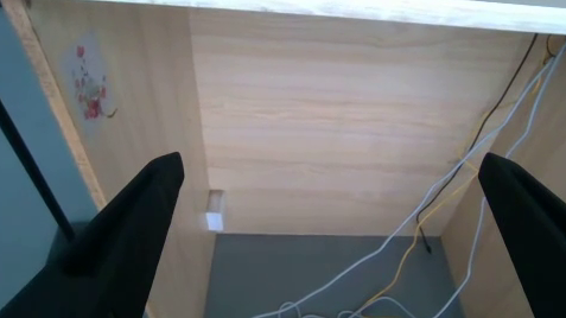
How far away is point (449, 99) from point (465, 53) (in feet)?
0.373

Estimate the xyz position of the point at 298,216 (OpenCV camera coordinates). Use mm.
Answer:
(51, 174, 1179)

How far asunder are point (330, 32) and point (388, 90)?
0.641ft

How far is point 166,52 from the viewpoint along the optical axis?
0.624 meters

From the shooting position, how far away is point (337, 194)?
111.4 centimetres

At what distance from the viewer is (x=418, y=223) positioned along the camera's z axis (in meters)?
1.197

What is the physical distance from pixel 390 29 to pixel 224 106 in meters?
0.386

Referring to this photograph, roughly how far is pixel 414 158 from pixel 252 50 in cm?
50.5

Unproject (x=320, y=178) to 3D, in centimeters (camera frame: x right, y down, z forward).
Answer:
(10.6, 5.6, 107.0)

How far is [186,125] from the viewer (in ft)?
2.546

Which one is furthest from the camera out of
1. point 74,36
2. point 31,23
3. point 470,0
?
point 74,36

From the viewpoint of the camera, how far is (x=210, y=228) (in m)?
1.066

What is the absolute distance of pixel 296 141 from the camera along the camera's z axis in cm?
98.1

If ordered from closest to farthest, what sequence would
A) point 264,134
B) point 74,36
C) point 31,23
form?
point 31,23 < point 74,36 < point 264,134

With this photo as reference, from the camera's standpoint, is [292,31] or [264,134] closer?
[292,31]

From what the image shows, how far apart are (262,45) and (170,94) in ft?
0.806

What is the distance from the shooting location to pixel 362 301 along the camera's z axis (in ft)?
3.609

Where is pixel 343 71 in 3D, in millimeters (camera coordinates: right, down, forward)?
(132, -182, 853)

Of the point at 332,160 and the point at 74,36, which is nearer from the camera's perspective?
the point at 74,36

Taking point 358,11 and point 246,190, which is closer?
point 358,11

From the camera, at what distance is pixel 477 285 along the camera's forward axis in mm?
1032

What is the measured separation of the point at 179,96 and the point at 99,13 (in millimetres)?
310

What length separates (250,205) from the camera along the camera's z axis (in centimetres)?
113.7
